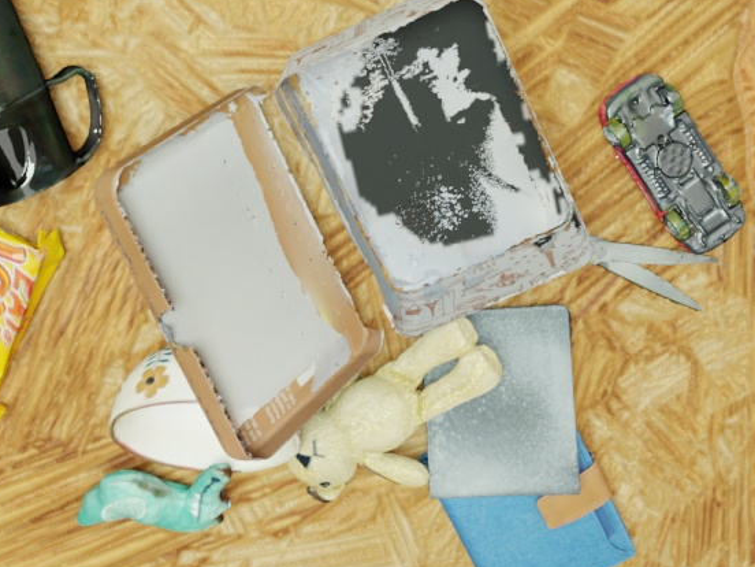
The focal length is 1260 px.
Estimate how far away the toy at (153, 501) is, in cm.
78.0
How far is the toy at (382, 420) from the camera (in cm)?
77.1
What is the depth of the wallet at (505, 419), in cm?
80.0
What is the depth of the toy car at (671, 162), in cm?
79.4
